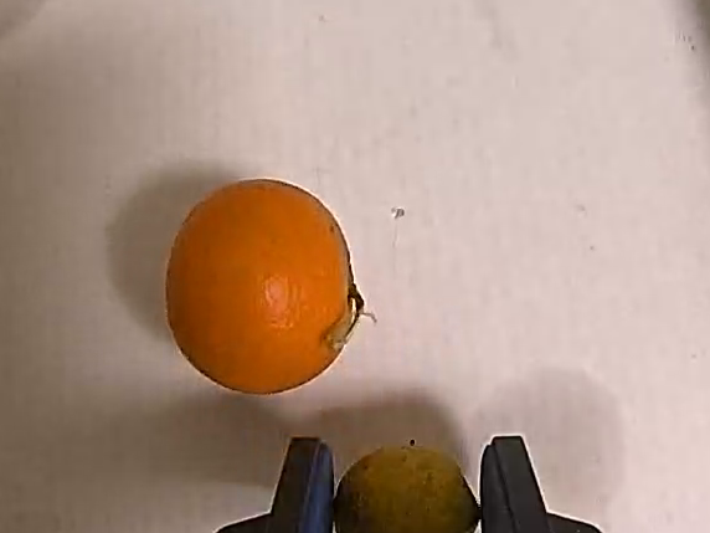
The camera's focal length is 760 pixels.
If the screen darkens row by row starting at the bottom, which of the small yellow-brown round fruit @ <404, 512> or the orange @ <260, 271> goes dark first? The small yellow-brown round fruit
With image rows numbered from the top starting at zero, is the row number of the orange @ <260, 271> smaller than that of the small yellow-brown round fruit @ <404, 512>? Yes
If the orange @ <260, 271> and the small yellow-brown round fruit @ <404, 512> swapped places, on which side of the small yellow-brown round fruit @ <404, 512> would the orange @ <260, 271> then be in the image, right or left? Right
From which side of the photo should a sideways-moving cover start so that the orange @ <260, 271> stays visible longer than the small yellow-brown round fruit @ <404, 512>, left or right? Right
